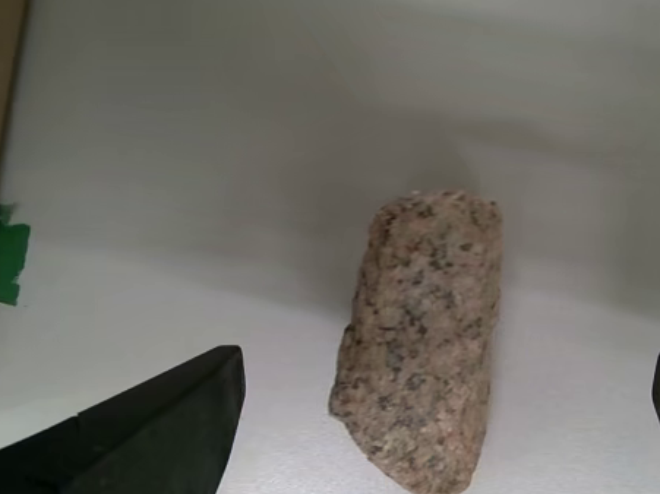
Prompt: Next: overall length of the rock at (411,386). Answer in millimetres.
Response: 58 mm

Prompt: Could you estimate how far the rock at (411,386) is from the camera, in millimetres?
Response: 110 mm

